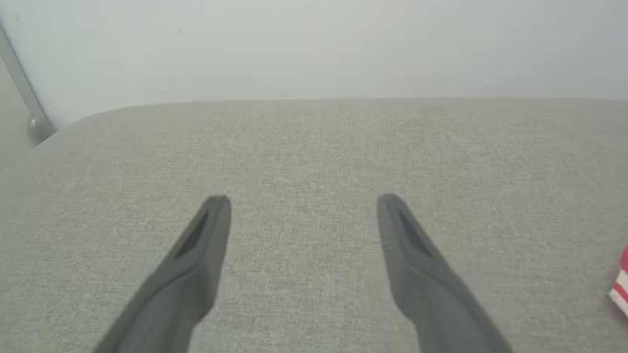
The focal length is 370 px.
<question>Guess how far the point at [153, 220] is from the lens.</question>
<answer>27.4 cm.</answer>
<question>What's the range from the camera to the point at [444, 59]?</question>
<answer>61.0 cm.</answer>
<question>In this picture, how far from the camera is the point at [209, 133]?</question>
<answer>39.6 cm.</answer>
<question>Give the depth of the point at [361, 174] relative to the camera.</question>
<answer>30.2 cm.</answer>
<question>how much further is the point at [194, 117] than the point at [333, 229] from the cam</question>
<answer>19.3 cm.</answer>
